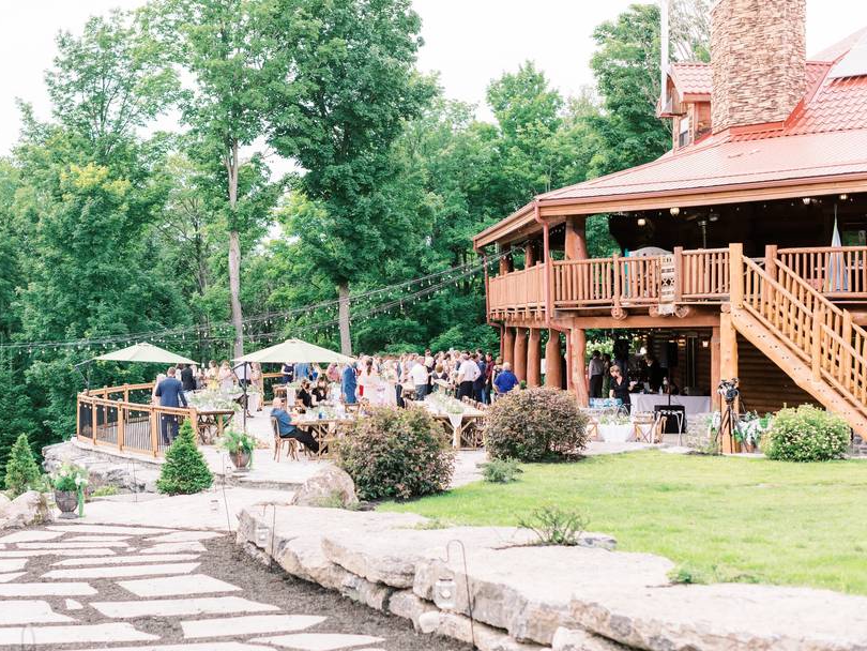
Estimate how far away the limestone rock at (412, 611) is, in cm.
696.1
